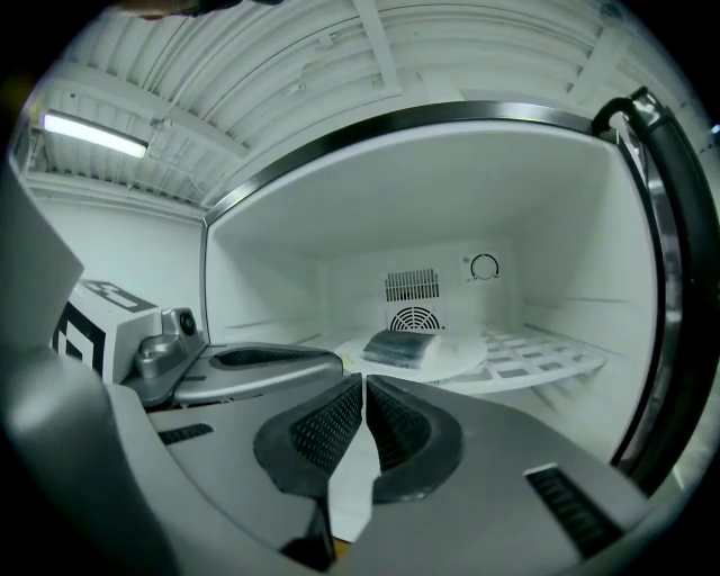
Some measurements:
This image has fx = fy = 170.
From where the picture was taken, pixel (x=253, y=167) is about 1.88 metres away.
Looking through the camera, pixel (x=269, y=154) is about 1.74 metres away.
Between pixel (x=269, y=154) and pixel (x=253, y=167), the distance is 0.35 metres.
The distance from the camera to pixel (x=290, y=149) is 1.74 metres.
